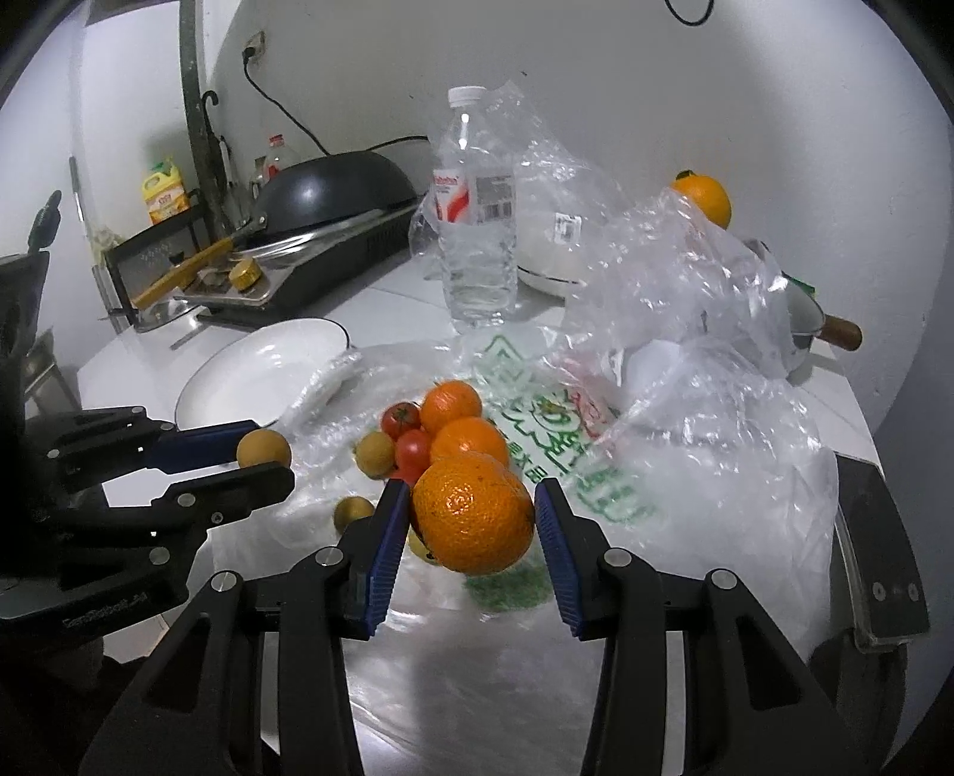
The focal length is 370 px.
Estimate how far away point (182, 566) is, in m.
0.076
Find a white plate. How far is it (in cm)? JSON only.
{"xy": [256, 375], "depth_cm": 31.8}
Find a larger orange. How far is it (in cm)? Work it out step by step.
Pixel: (452, 400)
Opposite edges: (420, 416), (476, 392)
Span in pixels = √((476 − 420)² + (416 − 392)²) = 61 px
True span ≈ 3.8 cm
Distance from the camera = focal length × true span ÷ span in pixels = 370 × 3.8 ÷ 61 = 23.0 cm
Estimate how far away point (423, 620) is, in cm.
15.0
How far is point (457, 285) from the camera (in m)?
0.319
